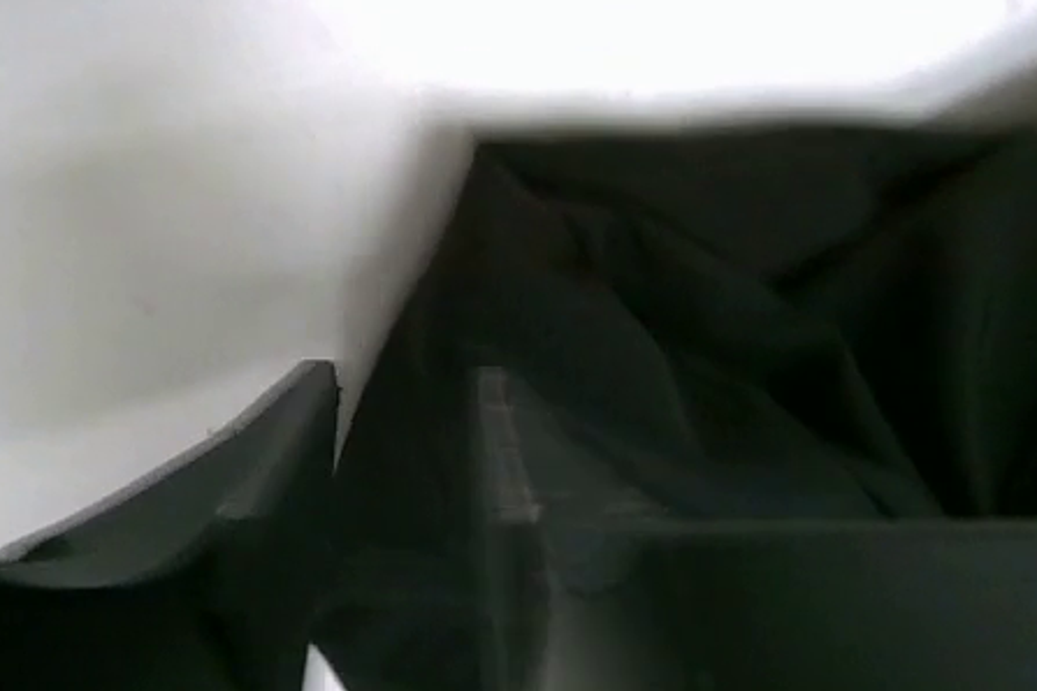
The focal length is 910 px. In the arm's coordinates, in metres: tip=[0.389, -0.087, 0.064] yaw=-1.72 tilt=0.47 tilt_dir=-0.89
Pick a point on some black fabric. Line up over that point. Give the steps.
Black fabric: at (792, 321)
Going straight down, the gripper lands at: (333, 240)
Gap right in the picture ≈ 0.090 m
Gap up in the picture ≈ -0.017 m
Picture right, in the arm's axes = (cos(yaw), sin(yaw)) = (cos(-1.72), sin(-1.72)) = (-0.149, -0.989)
Picture up, in the arm's axes = (-sin(yaw), cos(yaw)) = (0.989, -0.149)
Move = gap right × picture right + gap up × picture up = 0.090 × (-0.149, -0.989) + (-0.017) × (0.989, -0.149) = (-0.030, -0.086) m
Goal = tip + move = (0.389, -0.087) + (-0.030, -0.086) = (0.359, -0.173) m
Length of the move = √((-0.030)² + (-0.086)²) = 0.091 m
Lined up to begin with (within 0.02 m)? 0.091 ≥ 0.02, so no
